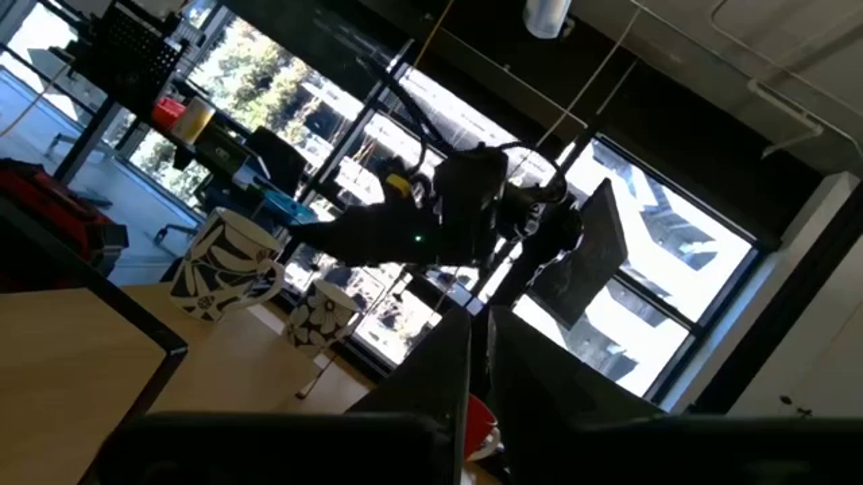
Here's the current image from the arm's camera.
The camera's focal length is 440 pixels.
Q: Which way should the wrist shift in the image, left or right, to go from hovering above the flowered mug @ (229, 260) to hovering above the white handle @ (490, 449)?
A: right
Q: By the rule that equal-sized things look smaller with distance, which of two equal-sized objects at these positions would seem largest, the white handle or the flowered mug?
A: the flowered mug
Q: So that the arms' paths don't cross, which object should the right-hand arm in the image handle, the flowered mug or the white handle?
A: the white handle
